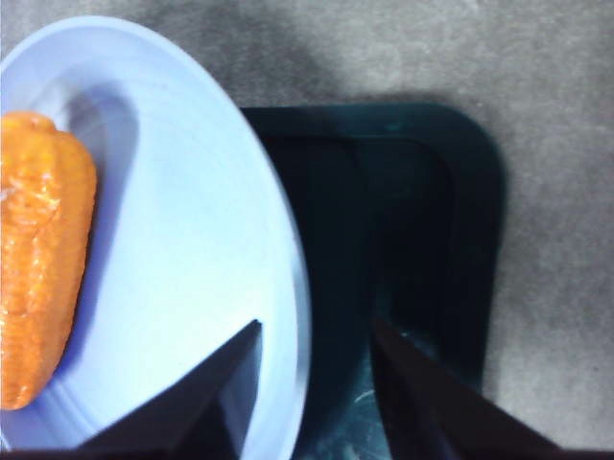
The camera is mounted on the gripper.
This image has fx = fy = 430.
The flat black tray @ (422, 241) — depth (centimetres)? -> It's 12.5 cm away.
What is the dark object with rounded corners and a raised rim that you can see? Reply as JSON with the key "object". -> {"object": "tray"}
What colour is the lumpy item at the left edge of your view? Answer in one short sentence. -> It is orange.
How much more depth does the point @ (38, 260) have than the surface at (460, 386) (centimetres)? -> Around 8.1 cm, I think.
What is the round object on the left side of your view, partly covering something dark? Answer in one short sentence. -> It is a plate.
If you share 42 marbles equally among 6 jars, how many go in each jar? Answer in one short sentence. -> Each jar gets 7 marbles.
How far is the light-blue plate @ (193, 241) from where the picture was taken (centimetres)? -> 16.3 cm.
